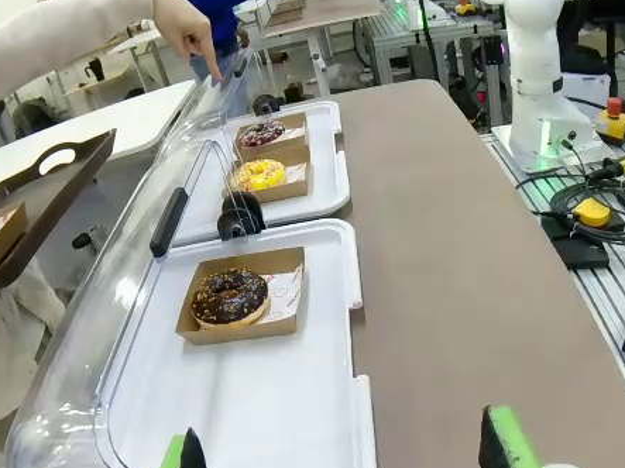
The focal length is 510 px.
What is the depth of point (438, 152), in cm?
81.2
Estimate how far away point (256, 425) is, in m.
0.47
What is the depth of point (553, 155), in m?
0.96
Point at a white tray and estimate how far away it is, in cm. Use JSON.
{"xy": [275, 408], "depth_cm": 48.4}
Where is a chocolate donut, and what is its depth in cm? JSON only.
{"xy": [232, 296], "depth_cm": 58.7}
